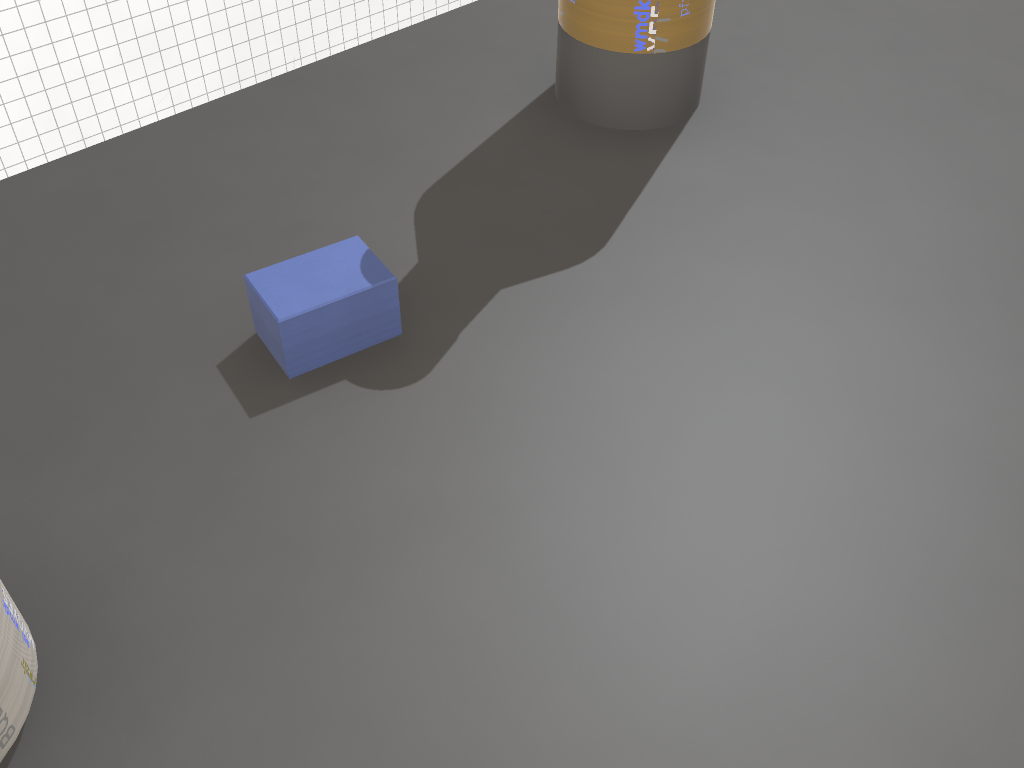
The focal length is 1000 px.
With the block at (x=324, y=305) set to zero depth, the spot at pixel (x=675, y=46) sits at five inches.
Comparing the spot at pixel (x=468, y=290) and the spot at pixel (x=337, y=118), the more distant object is the spot at pixel (x=337, y=118).
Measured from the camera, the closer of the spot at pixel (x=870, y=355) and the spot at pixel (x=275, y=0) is the spot at pixel (x=870, y=355).
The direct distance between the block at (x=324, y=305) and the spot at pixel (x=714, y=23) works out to fourteen inches.
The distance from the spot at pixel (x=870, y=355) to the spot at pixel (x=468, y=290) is six inches.
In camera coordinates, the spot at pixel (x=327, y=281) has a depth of fourteen inches.
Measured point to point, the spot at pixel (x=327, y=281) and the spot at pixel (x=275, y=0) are eighteen inches apart.
